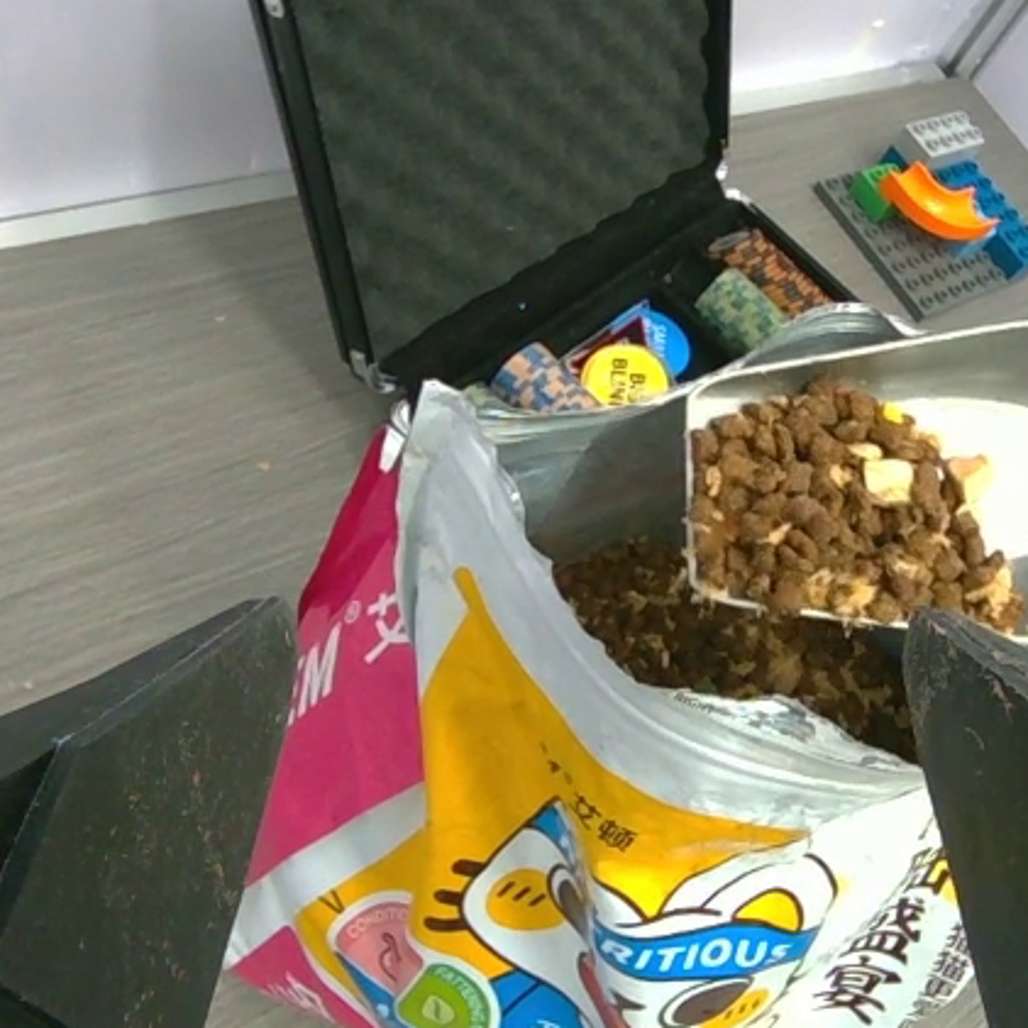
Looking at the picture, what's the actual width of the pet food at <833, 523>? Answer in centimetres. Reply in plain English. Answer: Something like 7.0 cm.
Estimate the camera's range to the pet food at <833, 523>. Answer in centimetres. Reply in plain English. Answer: Maybe 25.5 cm.
